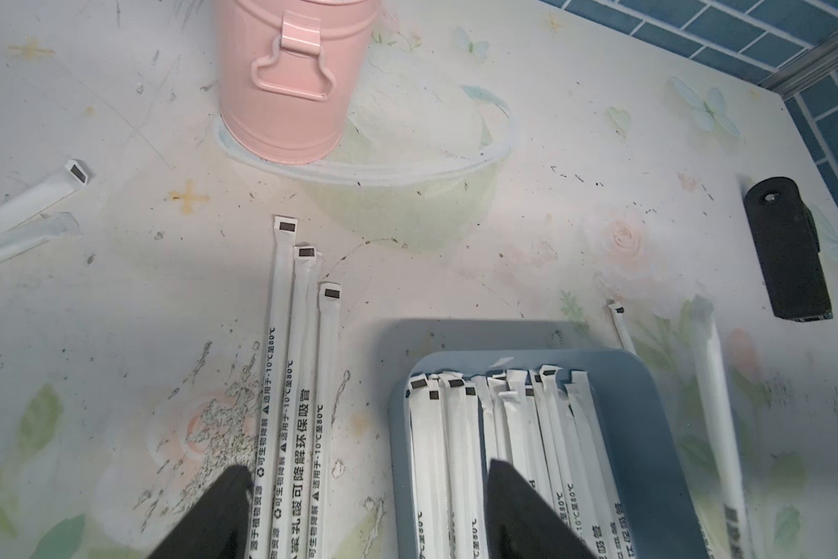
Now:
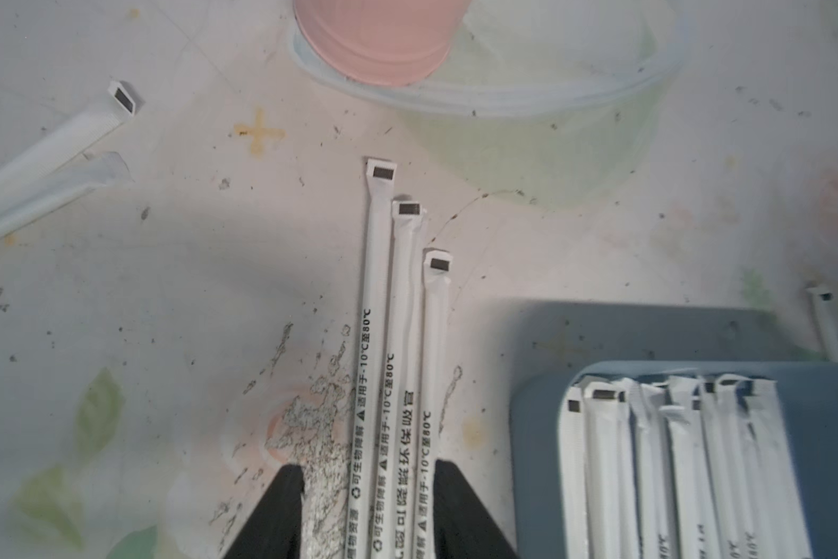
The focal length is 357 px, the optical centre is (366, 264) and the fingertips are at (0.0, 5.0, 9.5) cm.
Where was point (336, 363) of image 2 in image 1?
[247, 372]
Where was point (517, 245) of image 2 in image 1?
[393, 278]
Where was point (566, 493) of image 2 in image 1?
[417, 462]
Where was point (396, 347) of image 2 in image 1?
[295, 355]
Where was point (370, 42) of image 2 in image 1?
[274, 135]
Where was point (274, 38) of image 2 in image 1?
[204, 129]
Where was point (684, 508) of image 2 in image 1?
[518, 468]
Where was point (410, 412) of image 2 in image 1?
[306, 406]
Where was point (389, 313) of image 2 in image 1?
[290, 330]
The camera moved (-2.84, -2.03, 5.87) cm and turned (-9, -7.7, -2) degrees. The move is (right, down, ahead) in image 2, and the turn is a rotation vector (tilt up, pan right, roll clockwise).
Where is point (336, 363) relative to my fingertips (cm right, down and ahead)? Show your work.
In image 1: (247, 372)
Lens distortion: small
Without the rotation = (247, 372) rotated by (9, 7.7, 2) degrees = (299, 307)
Shift in y = 307 − 363 = -56 px
Pixels from centre = 307 − 264 = 43 px
Depth = (focal length × move down − pixels from centre × move ahead) / shift = (357 × (-2.03) − 43 × 5.87) / (-56) = (-724.71 − 252.41) / (-56) = -977.12 / (-56) = 17.4 cm
Right of the camera ≈ -1.5 cm
Down from the camera ≈ 4.5 cm
Offset = (right, down, depth) − fingertips = (-1.5, 4.5, 17.4) − (0.0, 5.0, 9.5) = (-1.5, -0.5, 7.9) cm
Between the fingers? no
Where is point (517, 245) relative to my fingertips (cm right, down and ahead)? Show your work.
In image 1: (393, 278)
Lens distortion: small
Without the rotation = (393, 278) rotated by (9, 7.7, 2) degrees = (443, 223)
Shift in x = 443 − 517 = -74 px
Pixels from centre = 443 − 366 = 77 px
Depth = (focal length × move right − pixels from centre × move ahead) / shift = (357 × (-2.84) − 77 × 5.87) / (-74) = (-1013.88 − 451.99) / (-74) = -1465.87 / (-74) = 19.8 cm
Right of the camera = (x − centre x) × depth / focal length = (517 − 366) × 19.8 / 357 = 8.4 cm
Down from the camera = (y − centre y) × depth / focal length = (245 − 264) × 19.8 / 357 = -1.1 cm
Offset = (right, down, depth) − fingertips = (8.4, -1.1, 19.8) − (0.0, 5.0, 9.5) = (8.4, -6.1, 10.3) cm
Between the fingers? no
